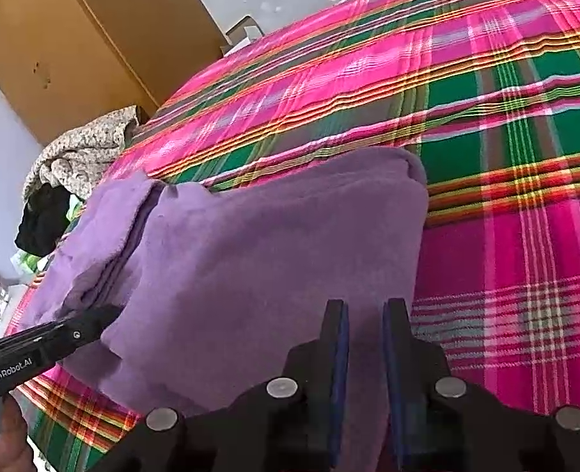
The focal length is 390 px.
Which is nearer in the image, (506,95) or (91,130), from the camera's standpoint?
(506,95)

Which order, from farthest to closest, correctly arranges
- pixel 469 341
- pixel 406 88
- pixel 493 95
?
pixel 406 88, pixel 493 95, pixel 469 341

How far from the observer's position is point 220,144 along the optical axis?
1.352 feet

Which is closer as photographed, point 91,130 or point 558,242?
point 558,242

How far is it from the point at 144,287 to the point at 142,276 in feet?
0.054

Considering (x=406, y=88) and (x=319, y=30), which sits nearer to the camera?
(x=406, y=88)

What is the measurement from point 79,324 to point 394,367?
229mm

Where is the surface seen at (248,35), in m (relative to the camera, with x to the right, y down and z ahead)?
(-0.196, -0.793, 1.432)

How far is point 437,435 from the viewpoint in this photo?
6.8 centimetres

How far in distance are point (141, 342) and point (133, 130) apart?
1.040 m

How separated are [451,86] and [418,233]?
149 mm

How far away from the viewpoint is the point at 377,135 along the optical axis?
0.832 feet

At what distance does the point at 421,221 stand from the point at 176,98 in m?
0.708

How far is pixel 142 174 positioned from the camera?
0.415m

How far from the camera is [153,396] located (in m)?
0.190

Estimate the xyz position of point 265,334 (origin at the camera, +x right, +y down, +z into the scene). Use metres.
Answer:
(-0.012, 0.043, 0.170)

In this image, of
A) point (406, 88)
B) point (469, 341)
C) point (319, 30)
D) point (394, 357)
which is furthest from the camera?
point (319, 30)

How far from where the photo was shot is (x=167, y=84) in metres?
1.280

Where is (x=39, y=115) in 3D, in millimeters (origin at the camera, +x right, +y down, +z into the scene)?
(-1142, -489, 1425)

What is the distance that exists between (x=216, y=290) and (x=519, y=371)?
14.6 cm

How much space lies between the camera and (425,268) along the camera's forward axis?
0.163m

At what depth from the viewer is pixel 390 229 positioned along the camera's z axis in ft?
0.523

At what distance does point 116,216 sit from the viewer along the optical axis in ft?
1.187
